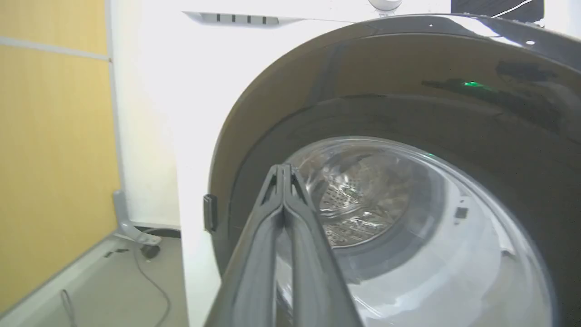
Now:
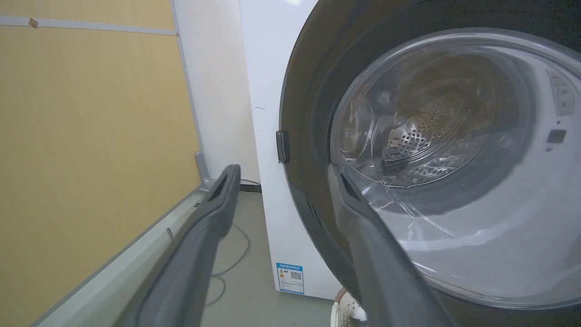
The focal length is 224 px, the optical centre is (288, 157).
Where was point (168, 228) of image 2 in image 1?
[62, 289]
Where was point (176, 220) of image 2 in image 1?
[79, 274]
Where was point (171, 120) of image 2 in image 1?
[86, 153]
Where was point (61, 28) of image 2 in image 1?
out of view
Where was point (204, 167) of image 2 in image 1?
[124, 208]
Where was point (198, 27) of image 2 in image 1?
[136, 56]
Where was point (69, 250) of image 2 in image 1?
out of view
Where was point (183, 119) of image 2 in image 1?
[103, 152]
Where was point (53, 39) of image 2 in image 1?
out of view
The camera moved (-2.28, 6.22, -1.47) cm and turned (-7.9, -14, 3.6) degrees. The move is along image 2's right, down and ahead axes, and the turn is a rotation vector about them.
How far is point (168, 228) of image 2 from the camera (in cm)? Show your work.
Same point in image 1: (62, 289)
Lens distortion: too large to triangulate
Depth by eye ≈ 96.2 cm
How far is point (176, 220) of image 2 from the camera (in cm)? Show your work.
Same point in image 1: (79, 274)
Lens distortion: too large to triangulate
Depth by eye ≈ 100.8 cm
